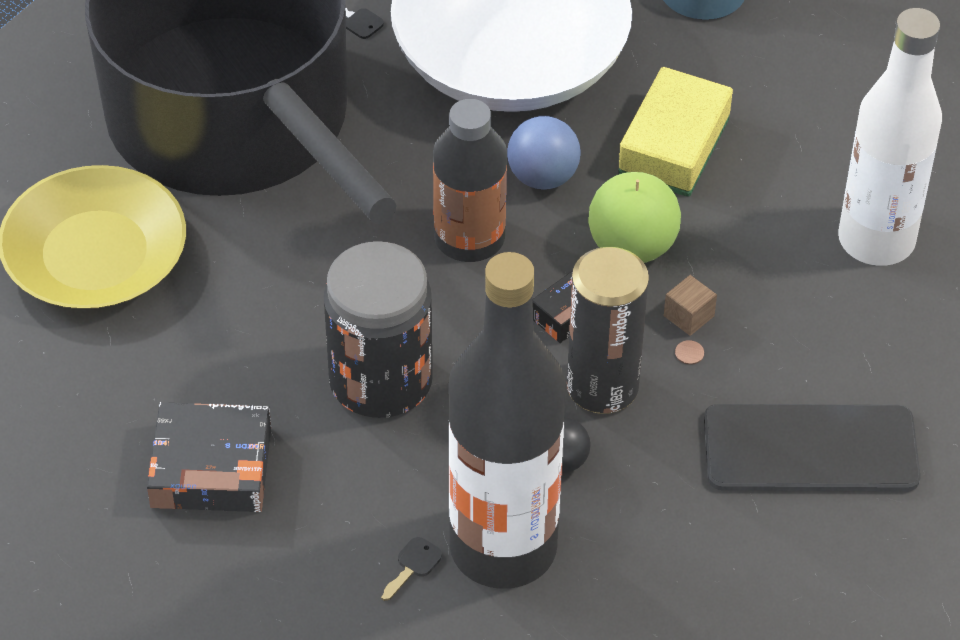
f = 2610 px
Q: Tell me if the key located at (363, 23) is farther away than the can located at (606, 329).
A: Yes.
Q: Depth to the pot located at (234, 123), please. I need it in feet.
A: 6.5 feet.
Q: closest to cam between the surface at (957, 638) and the surface at (185, 46)?
A: The surface at (957, 638).
Q: Give me the range from the camera to the sponge located at (676, 129). I need it in feet.
A: 6.7 feet.
Q: What depth does the camera see the surface at (263, 112) at, in feet?
A: 6.5 feet.
Q: Report the point-to-point distance between the pot located at (234, 123) and the can located at (606, 329). I need it in feet.
A: 1.1 feet.
Q: Depth estimate for the surface at (933, 139), please. I need it in feet.
A: 6.2 feet.
Q: Checking: how far is the surface at (784, 639) from my camera right now, in feet?
A: 5.9 feet.
